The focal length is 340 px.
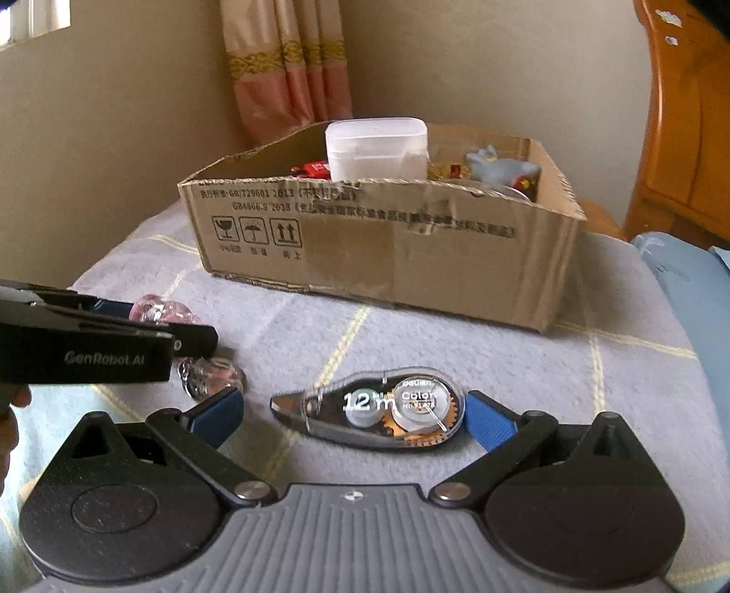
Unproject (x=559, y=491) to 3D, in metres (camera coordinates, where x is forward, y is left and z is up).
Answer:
(0.049, -0.039, -0.034)

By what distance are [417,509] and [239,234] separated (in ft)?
0.66

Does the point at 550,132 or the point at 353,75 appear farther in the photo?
the point at 353,75

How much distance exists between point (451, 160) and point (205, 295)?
0.989ft

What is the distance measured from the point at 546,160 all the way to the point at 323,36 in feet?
1.95

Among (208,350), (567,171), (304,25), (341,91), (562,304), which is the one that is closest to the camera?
(208,350)

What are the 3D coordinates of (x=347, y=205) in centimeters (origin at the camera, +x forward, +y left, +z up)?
(17.3, 0.3, 5.7)

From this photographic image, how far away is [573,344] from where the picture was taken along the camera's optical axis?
0.574 feet

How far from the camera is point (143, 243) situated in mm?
300

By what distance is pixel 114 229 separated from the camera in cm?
49.3

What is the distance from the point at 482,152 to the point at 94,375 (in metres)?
0.35

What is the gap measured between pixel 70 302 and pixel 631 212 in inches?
35.97

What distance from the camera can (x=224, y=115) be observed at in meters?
0.62

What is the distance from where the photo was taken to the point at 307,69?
56.2 cm

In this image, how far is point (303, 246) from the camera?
0.20m

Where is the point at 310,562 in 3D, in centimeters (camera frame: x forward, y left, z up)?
(3.9, 0.6, -3.6)

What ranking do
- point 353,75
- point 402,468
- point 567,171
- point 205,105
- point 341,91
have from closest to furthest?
1. point 402,468
2. point 205,105
3. point 341,91
4. point 567,171
5. point 353,75

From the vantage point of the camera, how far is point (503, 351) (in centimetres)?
17.7

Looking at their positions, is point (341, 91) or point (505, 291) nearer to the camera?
point (505, 291)

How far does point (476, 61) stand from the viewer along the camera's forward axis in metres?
0.62

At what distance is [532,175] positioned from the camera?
0.25m

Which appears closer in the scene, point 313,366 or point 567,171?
point 313,366

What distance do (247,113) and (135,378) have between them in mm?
703
